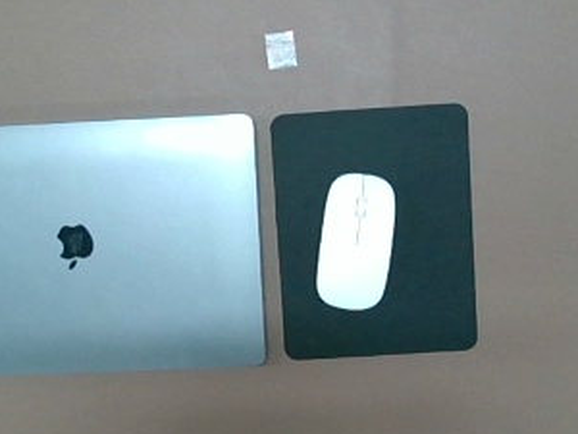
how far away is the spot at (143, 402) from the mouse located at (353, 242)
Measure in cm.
Roughly 22.7 centimetres.
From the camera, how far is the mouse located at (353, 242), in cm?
It's 62.6 centimetres away.
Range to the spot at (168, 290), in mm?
Maybe 627 millimetres.
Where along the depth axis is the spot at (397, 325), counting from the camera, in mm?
632 millimetres.
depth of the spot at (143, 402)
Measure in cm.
64.1 centimetres or so.
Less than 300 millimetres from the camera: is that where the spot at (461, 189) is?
nope
